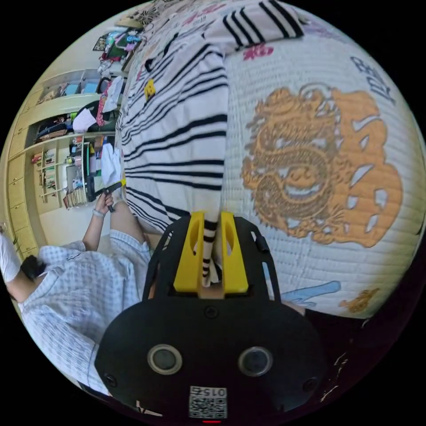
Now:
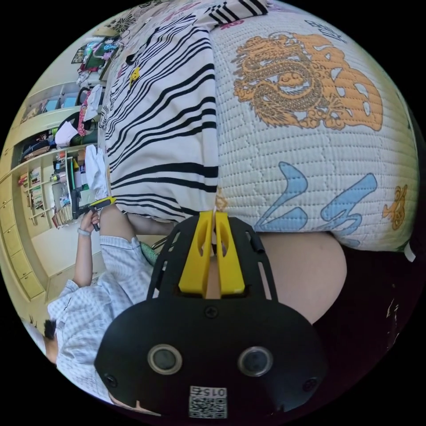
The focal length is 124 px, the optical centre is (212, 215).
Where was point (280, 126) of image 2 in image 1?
[271, 227]
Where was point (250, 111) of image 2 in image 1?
[250, 201]
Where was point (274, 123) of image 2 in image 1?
[266, 222]
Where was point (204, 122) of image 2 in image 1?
moved
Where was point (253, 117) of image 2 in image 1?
[251, 209]
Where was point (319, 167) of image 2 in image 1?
[289, 269]
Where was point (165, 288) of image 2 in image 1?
on the gripper
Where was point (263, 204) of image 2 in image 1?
hidden
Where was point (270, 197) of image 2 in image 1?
hidden
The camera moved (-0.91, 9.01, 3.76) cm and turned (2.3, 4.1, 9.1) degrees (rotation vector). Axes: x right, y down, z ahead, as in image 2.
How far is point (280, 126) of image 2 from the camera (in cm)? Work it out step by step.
In image 1: (271, 227)
Lens distortion: too large to triangulate
Estimated depth ≈ 8.7 cm
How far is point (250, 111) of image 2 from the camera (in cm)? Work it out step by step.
In image 1: (250, 201)
Lens distortion: too large to triangulate
Estimated depth ≈ 9.7 cm
